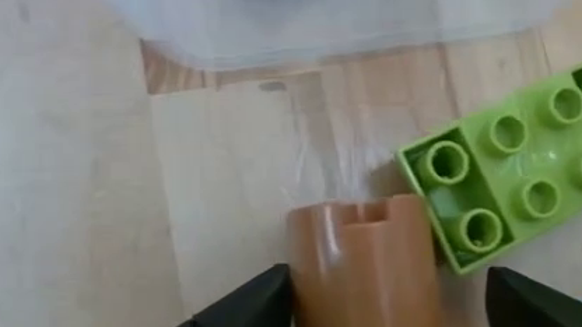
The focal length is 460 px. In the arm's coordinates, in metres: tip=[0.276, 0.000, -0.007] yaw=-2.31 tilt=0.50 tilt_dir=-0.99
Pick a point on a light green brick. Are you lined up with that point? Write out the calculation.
Light green brick: pixel (537, 162)
Spot straight below the gripper: (393, 283)
Offset right in the picture ≈ 0.032 m
Offset up in the picture ≈ 0.028 m
Picture right, in the arm's axes = (cos(yaw), sin(yaw)) = (cos(-2.31), sin(-2.31)) = (-0.674, -0.739)
Picture up, in the arm's axes = (-sin(yaw), cos(yaw)) = (0.739, -0.674)
Move = offset right · picture right + offset up · picture up = 0.032 · (-0.674, -0.739) + 0.028 · (0.739, -0.674) = (-0.001, -0.043) m
Goal = tip + move = (0.276, 0.000) + (-0.001, -0.043) = (0.275, -0.043) m
Length of the move = √((-0.001)² + (-0.043)²) = 0.043 m
Lined up (within 0.02 m)? 0.043 ≥ 0.02, so no
